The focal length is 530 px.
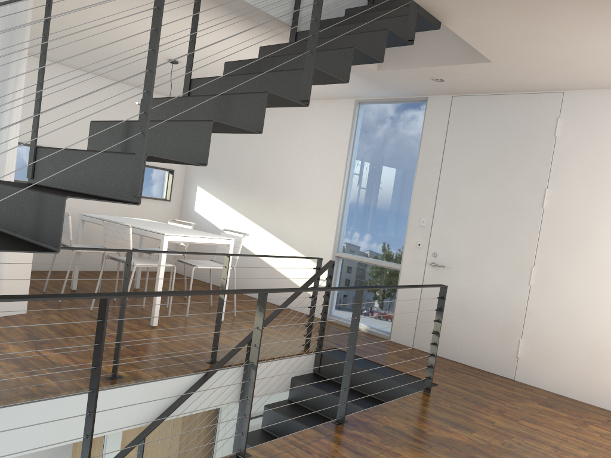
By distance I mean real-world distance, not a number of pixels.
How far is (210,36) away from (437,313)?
2515mm

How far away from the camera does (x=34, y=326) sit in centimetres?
363

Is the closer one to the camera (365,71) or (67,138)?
(365,71)

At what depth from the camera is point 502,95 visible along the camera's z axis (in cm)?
420

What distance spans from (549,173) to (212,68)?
117 inches

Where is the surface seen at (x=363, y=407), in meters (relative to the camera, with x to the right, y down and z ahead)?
(0.38, 1.08, 3.48)

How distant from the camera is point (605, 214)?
12.1 ft

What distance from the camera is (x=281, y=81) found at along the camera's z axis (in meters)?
2.37

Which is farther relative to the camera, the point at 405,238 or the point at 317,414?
the point at 405,238

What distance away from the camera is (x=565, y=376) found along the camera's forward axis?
3.80 metres

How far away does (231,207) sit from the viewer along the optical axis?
20.6 ft

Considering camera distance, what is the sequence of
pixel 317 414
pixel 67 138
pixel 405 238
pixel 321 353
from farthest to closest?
pixel 67 138, pixel 405 238, pixel 321 353, pixel 317 414

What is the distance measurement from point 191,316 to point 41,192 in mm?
3034

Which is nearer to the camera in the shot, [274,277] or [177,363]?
[177,363]

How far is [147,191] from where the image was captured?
261 inches

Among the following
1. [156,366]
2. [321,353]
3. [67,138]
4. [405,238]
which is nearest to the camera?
[156,366]

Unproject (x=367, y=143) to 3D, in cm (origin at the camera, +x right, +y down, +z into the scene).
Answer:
(60, -96, 512)

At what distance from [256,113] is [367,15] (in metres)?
1.59

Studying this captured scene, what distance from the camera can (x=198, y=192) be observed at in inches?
264

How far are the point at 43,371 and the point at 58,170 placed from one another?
1.27 metres

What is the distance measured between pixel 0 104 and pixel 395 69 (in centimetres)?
265

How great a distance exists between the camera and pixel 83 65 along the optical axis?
5.43m

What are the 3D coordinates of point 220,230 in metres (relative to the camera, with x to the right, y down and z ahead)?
(-1.03, -0.15, 6.39)
